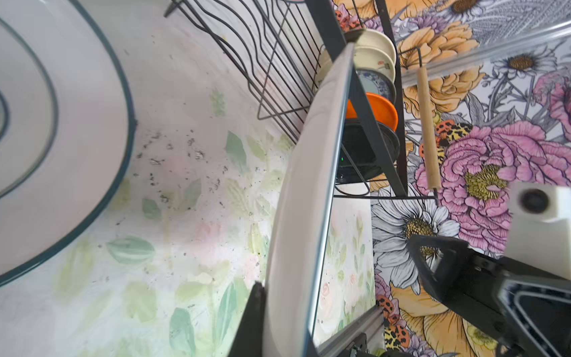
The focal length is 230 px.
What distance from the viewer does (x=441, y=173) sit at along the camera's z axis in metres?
0.746

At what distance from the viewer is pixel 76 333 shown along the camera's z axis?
148 millimetres

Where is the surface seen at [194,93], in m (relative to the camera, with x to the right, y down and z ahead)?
(-0.099, -0.087, 0.237)

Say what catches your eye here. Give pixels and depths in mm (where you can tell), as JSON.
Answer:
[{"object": "black plate", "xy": [360, 148]}, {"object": "blue-patterned plate", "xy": [375, 83], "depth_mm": 395}]

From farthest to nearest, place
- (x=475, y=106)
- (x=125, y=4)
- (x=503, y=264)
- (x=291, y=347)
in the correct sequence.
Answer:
(x=475, y=106)
(x=503, y=264)
(x=125, y=4)
(x=291, y=347)

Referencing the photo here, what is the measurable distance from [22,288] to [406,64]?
97.6 centimetres

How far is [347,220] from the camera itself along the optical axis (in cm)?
58.0

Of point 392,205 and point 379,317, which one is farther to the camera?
point 392,205

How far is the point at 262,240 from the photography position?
31.0 centimetres

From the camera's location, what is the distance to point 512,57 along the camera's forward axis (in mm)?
692

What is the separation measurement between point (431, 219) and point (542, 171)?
0.277 metres

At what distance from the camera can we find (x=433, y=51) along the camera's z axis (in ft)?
2.411

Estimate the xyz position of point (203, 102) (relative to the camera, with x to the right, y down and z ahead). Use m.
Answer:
(-0.093, -0.080, 0.246)

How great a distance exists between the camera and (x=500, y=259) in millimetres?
238

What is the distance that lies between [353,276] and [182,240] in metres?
0.484

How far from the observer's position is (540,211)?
22.1 cm

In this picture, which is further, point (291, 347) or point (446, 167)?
point (446, 167)

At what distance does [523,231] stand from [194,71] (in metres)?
0.364
